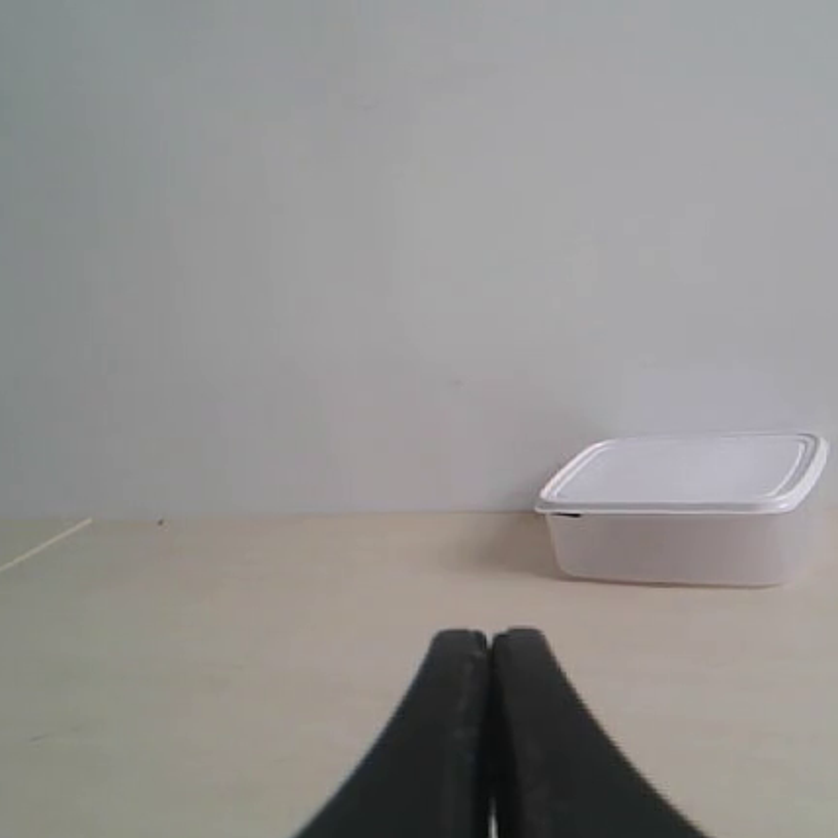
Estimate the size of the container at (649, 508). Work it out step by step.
Physical size ~ 18.5 cm
Edge pixels: (538, 509), (815, 509)
Size in pixels = 815 - 538 = 277 px
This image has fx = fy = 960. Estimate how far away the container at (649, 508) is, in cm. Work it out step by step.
Depth = focal length * physical size / size in pixels = 960 * 18.5 / 277 = 64.1 cm
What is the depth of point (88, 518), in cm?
109.1
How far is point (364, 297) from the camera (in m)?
0.829
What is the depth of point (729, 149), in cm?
65.3
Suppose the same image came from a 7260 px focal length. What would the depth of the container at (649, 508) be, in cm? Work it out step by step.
Depth = focal length * physical size / size in pixels = 7260 * 18.5 / 277 = 484.9 cm
